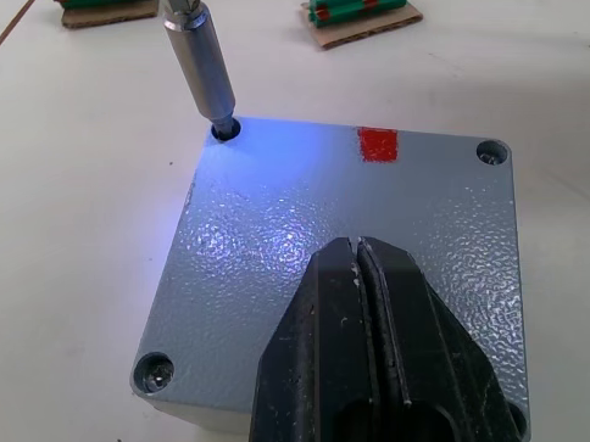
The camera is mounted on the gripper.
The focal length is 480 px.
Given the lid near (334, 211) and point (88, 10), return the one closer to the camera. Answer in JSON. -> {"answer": "lid near (334, 211)"}
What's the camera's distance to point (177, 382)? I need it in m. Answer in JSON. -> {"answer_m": 0.096}
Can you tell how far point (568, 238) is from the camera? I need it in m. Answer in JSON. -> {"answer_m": 0.167}
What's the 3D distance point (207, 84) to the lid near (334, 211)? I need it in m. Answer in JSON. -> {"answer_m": 0.042}
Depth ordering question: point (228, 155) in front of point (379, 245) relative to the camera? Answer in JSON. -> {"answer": false}
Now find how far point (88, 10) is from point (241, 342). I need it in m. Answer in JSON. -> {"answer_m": 0.201}
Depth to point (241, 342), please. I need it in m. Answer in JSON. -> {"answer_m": 0.099}
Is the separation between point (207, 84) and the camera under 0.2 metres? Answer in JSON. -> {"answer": true}
